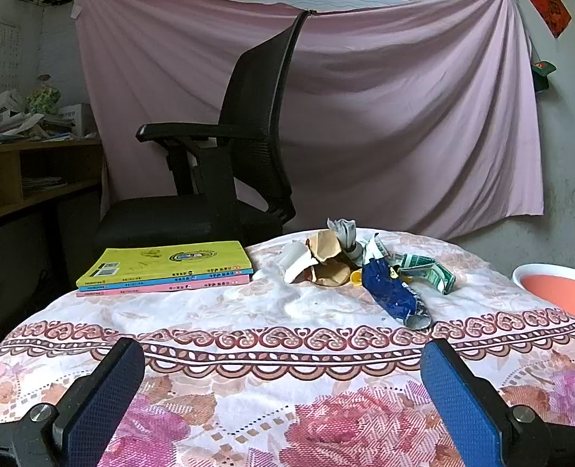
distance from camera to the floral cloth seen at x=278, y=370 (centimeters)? 20.9 cm.
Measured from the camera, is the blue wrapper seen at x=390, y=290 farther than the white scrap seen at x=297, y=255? No.
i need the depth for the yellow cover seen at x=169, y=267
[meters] 0.369 m.
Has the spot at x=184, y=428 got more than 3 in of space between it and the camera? Yes.
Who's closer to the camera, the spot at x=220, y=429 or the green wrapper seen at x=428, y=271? The spot at x=220, y=429.
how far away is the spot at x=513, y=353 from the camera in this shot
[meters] 0.201 m.
